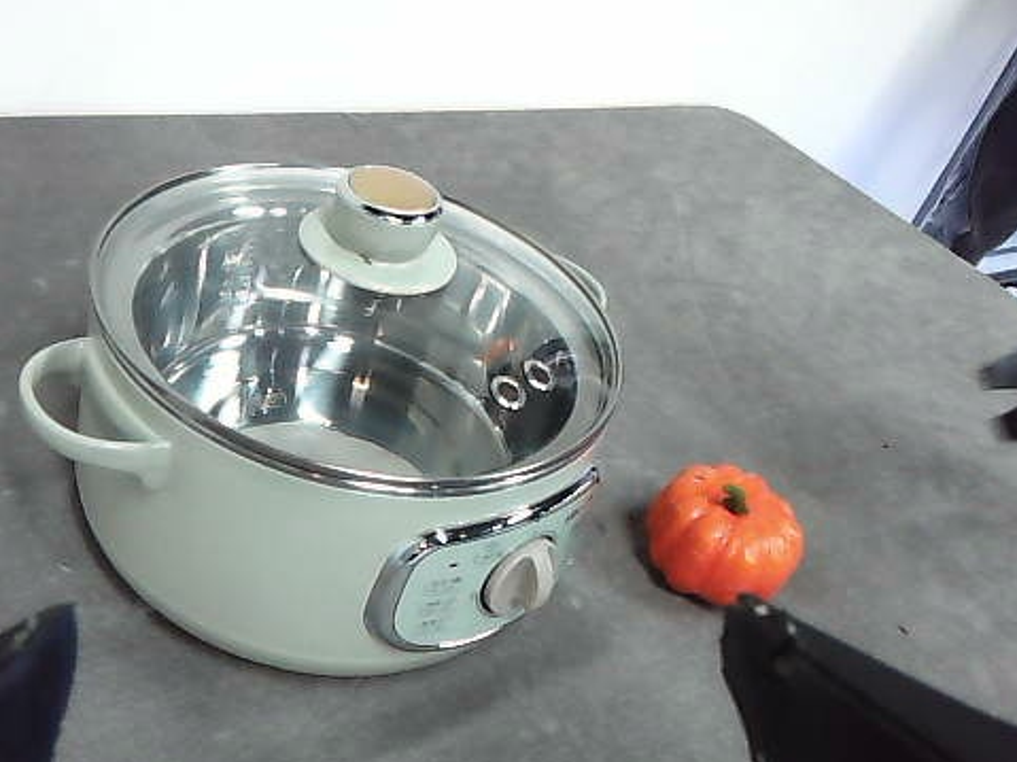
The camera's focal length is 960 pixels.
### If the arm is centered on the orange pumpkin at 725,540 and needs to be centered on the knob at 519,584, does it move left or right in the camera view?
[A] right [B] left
B

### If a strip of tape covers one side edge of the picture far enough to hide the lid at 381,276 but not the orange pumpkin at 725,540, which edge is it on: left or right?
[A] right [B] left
B

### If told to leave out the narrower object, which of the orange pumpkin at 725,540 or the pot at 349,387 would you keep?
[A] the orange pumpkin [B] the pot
B

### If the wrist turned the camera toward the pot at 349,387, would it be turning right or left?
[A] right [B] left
B

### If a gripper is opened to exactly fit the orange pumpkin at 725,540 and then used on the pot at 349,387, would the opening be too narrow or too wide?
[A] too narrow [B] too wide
A

